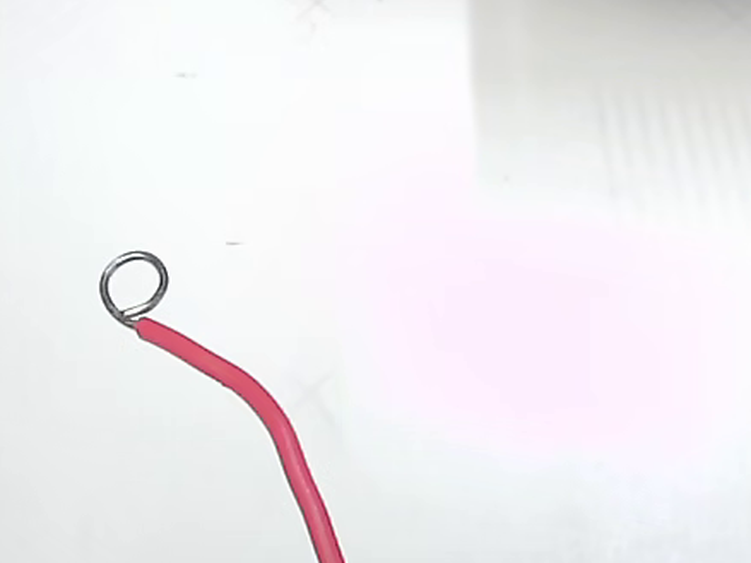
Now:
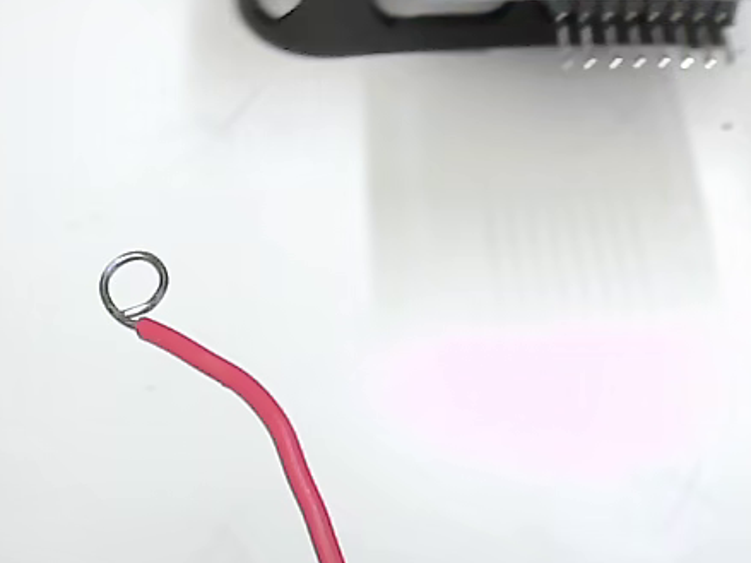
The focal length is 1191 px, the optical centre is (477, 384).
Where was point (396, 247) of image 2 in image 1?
[502, 134]
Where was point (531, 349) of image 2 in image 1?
[646, 240]
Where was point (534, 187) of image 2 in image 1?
[645, 81]
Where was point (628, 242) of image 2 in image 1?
[743, 138]
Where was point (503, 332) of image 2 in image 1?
[617, 222]
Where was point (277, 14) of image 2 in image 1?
out of view
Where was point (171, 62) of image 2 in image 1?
out of view
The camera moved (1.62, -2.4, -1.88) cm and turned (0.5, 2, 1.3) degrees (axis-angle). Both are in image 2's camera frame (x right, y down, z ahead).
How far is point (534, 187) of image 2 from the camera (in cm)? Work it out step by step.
Match in image 1: (645, 81)
Lens distortion: too large to triangulate
Depth by eye ≈ 31.9 cm
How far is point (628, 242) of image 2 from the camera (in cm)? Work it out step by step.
Match in image 1: (743, 138)
Lens distortion: too large to triangulate
Depth by eye ≈ 31.1 cm
